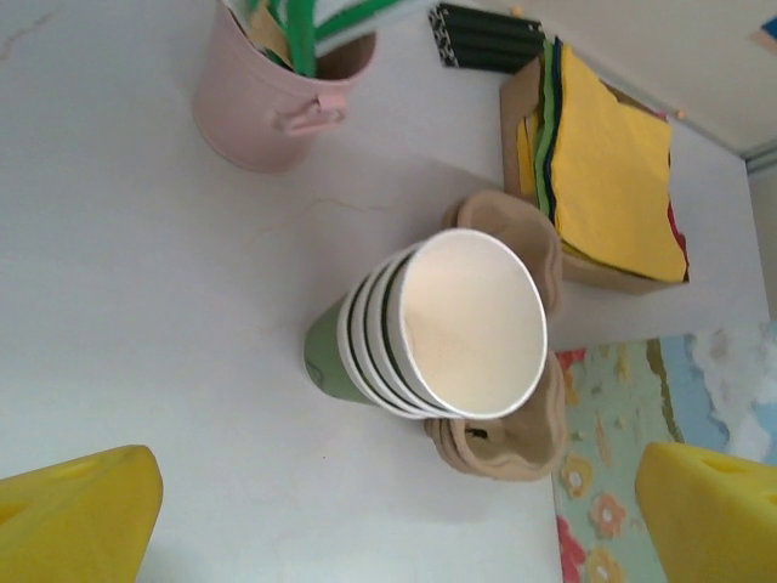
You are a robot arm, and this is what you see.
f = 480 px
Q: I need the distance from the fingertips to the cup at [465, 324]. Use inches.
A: 7 inches.
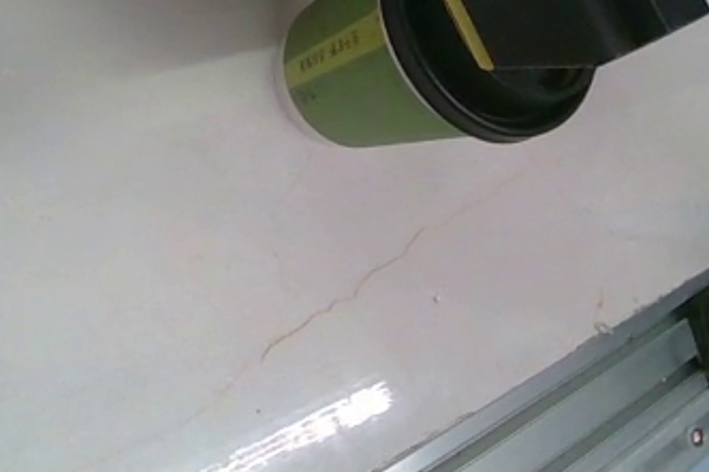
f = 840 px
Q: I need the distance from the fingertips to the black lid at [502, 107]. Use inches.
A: 7 inches.
